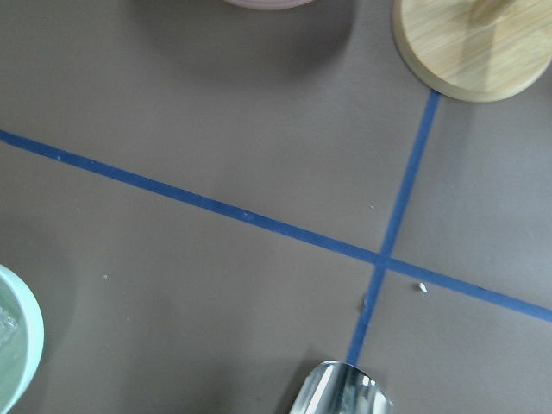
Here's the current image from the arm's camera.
1. What is the depth value of the surface at (365, 166)?
34.4 centimetres.
2. What's the straight distance from the surface at (365, 166) over to the surface at (512, 20)?
18.5 centimetres.
3. So how far away from us is the surface at (172, 245) in this picture?
33.1 centimetres.
4. What's the length of the vector from the surface at (286, 203) to the surface at (148, 145)?
12.7 centimetres.
